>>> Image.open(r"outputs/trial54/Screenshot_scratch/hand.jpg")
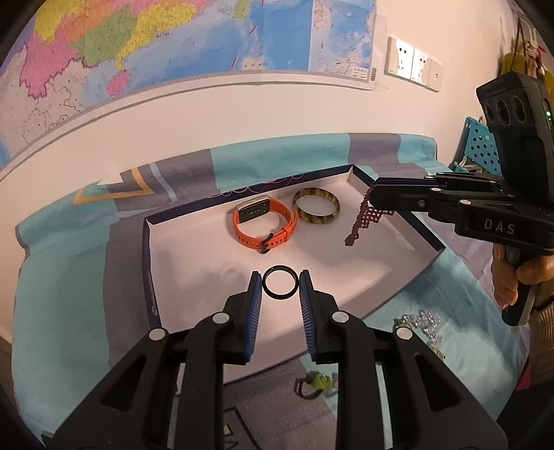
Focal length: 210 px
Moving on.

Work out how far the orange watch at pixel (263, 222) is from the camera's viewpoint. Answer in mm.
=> 248
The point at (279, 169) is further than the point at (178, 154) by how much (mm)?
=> 62
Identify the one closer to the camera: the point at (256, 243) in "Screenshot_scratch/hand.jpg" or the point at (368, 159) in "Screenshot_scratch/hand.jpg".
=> point at (256, 243) in "Screenshot_scratch/hand.jpg"
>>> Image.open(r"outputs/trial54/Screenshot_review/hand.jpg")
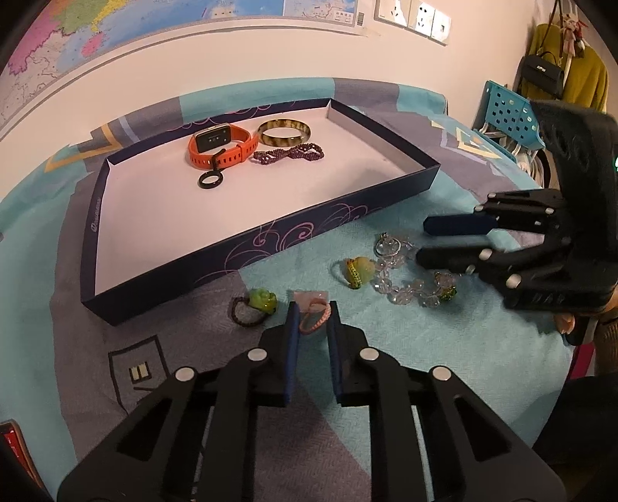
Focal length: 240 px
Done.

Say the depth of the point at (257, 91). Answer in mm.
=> 290
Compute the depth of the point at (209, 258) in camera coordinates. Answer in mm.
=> 119
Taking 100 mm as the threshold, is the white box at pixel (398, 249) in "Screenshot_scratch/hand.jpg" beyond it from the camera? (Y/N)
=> Y
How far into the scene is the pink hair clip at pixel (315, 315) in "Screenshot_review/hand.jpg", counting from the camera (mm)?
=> 119
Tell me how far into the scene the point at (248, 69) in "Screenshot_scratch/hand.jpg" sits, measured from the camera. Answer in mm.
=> 238
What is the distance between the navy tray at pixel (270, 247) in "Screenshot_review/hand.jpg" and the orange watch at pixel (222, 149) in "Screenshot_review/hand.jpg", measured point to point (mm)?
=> 114
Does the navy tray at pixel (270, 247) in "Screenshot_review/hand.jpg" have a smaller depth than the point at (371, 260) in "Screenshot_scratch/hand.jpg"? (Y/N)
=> Y
